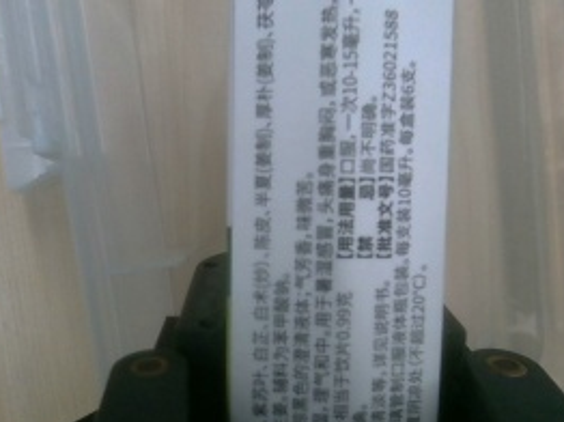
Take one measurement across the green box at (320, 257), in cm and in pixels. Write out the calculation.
Physical span ≈ 3.0 cm
Endpoints: (234, 256), (444, 259)
Span in the image = √((444 − 234)² + (259 − 256)²) = 210 px
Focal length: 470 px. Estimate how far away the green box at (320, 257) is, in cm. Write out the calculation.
Depth = focal length × physical span / span in the image = 470 × 3.0 / 210 = 6.7 cm
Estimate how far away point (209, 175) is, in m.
0.213
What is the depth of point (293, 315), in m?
0.066
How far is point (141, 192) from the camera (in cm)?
21.1
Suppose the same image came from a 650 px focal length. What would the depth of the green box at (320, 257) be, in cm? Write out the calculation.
Depth = focal length × physical span / span in the image = 650 × 3.0 / 210 = 9.3 cm
